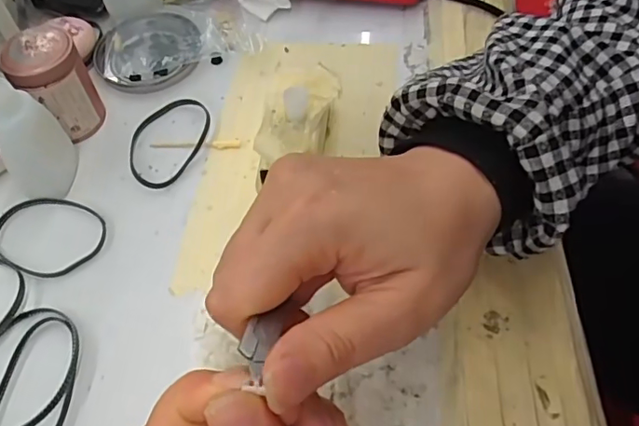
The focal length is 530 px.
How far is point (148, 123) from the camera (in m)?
0.342
